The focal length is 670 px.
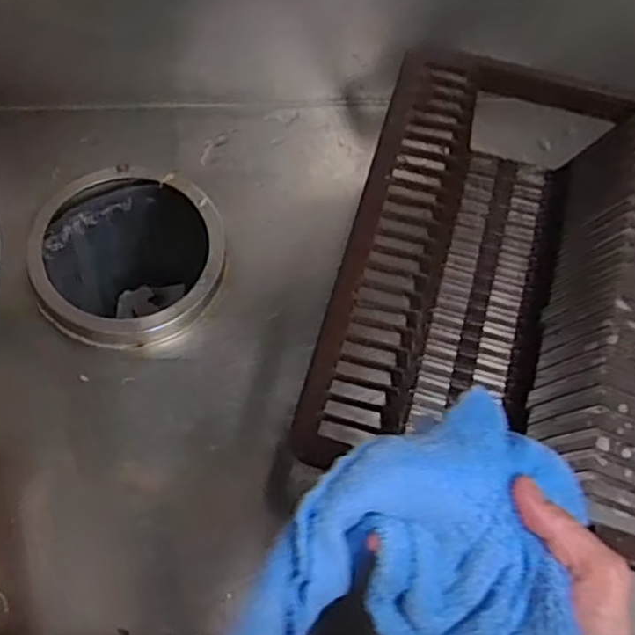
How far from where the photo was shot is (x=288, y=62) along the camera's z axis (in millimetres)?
868

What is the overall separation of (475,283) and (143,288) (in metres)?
0.560

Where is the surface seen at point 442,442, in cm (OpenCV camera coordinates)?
(7.4, 7.9, 42.9)

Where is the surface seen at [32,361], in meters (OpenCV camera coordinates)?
(-0.348, 0.053, 0.772)

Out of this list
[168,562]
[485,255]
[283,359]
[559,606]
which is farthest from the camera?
[485,255]

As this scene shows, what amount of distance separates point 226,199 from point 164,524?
1.268ft

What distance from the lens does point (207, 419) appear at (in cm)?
67.1

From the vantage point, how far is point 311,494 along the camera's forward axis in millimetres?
433

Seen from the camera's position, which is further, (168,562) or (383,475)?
(168,562)

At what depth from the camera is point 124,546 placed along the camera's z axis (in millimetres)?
620

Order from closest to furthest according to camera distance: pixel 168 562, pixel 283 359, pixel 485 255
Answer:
pixel 168 562 → pixel 283 359 → pixel 485 255

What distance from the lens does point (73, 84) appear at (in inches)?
33.28

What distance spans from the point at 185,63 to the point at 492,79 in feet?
1.183

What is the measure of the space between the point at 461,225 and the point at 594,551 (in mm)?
486

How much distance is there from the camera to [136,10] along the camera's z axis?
0.817 meters

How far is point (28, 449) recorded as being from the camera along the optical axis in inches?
29.80

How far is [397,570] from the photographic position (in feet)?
1.396

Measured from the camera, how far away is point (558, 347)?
74.6 cm

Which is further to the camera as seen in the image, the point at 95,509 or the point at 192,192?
the point at 192,192

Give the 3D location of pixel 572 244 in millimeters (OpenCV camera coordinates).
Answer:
(264, -73, 799)

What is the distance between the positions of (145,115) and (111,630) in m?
0.630

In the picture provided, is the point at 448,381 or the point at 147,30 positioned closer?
the point at 448,381

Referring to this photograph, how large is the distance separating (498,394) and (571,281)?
140 millimetres
